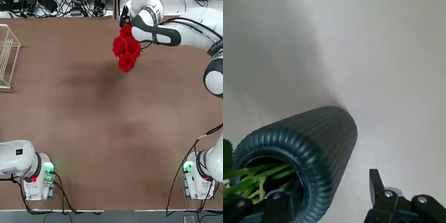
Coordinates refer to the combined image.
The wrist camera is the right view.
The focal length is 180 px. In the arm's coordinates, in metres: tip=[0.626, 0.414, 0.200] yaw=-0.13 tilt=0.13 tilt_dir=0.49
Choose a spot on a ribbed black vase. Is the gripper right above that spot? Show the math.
Ribbed black vase: pixel (299, 153)
Spot straight below the gripper: (338, 175)
Gap right in the image ~ -0.030 m
Gap up in the image ~ 0.026 m
Image right, in the arm's axes = (cos(yaw), sin(yaw)) = (cos(-0.13), sin(-0.13)) = (0.992, -0.130)
Image up, in the arm's axes = (-sin(yaw), cos(yaw)) = (0.130, 0.992)
Move = gap right * image right + gap up * image up = -0.030 * (0.992, -0.130) + 0.026 * (0.130, 0.992) = (-0.026, 0.030) m
Goal = tip + move = (0.626, 0.414) + (-0.026, 0.030) = (0.600, 0.444) m
Distance to move = sqrt((-0.026)**2 + 0.030**2) = 0.040 m
Lined up (within 0.02 m)? 0.040 >= 0.02, so no
